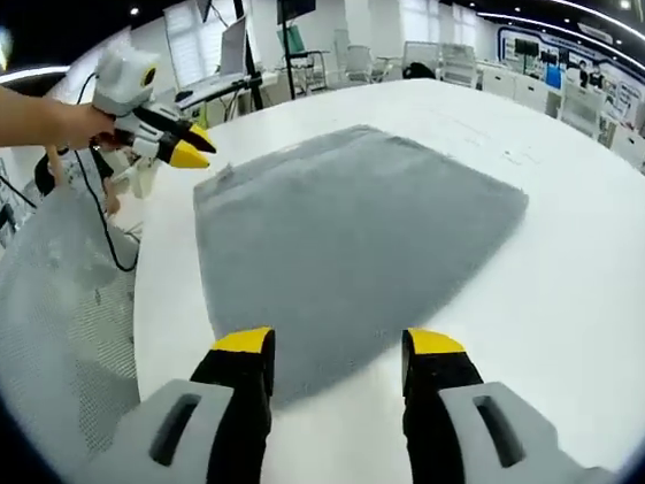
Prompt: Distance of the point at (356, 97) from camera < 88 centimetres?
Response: yep

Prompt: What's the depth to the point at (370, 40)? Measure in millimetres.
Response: I'd estimate 3016 millimetres.

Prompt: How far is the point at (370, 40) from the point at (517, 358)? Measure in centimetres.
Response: approx 456.5 centimetres

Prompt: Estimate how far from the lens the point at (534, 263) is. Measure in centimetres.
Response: Roughly 17.5 centimetres.

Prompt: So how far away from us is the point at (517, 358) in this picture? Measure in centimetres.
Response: I'd say 12.4 centimetres.

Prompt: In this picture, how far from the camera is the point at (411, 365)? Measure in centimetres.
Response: Depth: 8.4 centimetres.

